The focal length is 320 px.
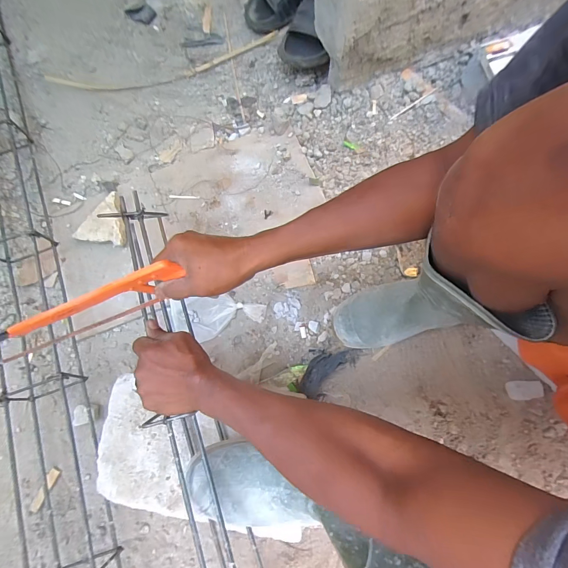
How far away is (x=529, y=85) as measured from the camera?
23.3 cm

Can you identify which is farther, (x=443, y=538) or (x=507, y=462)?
(x=507, y=462)

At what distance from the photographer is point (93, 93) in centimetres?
78.5

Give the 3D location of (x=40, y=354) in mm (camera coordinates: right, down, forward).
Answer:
(-497, 145, 654)

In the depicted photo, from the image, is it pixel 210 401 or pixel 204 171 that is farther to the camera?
pixel 204 171

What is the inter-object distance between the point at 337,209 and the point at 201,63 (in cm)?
69.4

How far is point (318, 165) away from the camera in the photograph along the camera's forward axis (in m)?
0.695

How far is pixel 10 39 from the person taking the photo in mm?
825

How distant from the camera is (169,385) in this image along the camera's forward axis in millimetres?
384

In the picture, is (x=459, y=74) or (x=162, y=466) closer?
(x=162, y=466)

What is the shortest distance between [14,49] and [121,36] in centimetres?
27.5

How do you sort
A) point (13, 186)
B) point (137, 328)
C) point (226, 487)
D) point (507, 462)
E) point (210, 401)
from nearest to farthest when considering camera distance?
point (210, 401) → point (226, 487) → point (507, 462) → point (137, 328) → point (13, 186)

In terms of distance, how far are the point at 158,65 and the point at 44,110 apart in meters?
0.301

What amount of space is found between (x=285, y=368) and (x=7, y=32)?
1.103m

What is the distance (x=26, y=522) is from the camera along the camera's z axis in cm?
56.4

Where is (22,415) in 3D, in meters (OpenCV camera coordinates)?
(-0.511, 0.257, 0.626)

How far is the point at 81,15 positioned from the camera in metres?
0.809

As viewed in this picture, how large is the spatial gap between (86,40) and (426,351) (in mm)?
1073

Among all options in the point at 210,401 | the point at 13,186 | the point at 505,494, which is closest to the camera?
the point at 505,494

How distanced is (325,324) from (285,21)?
0.738m

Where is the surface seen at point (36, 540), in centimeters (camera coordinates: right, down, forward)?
(-43.1, 44.6, 55.7)

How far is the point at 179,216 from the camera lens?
69.9 cm

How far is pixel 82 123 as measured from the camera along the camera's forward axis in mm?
773
